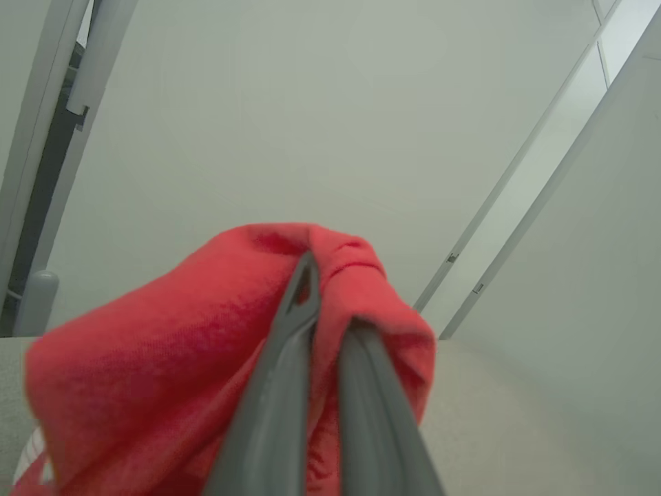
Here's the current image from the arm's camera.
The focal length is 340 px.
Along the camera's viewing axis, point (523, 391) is 63.9 cm out.
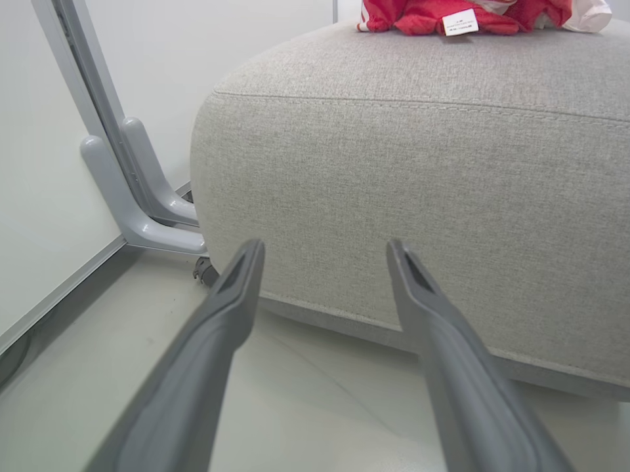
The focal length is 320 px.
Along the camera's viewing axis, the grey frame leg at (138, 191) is 57.5 cm out.
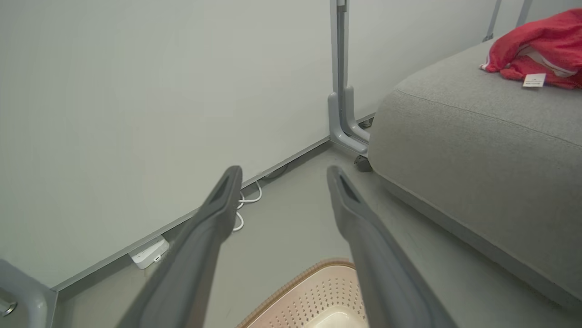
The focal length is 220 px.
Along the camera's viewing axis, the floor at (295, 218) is 67.2 cm out.
